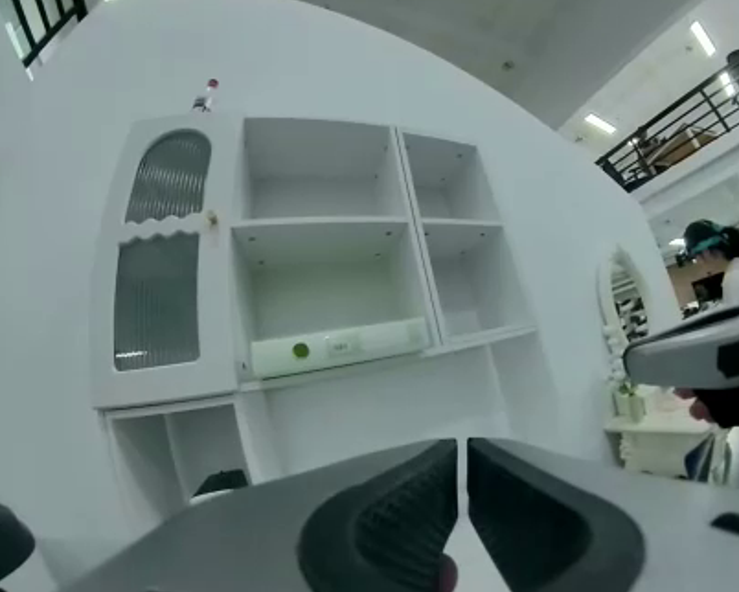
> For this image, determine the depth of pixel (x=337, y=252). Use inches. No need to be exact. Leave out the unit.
30
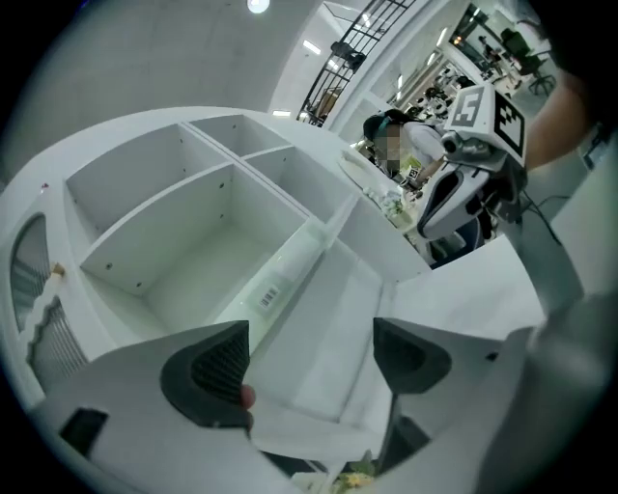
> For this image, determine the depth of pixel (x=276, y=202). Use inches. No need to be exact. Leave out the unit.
13
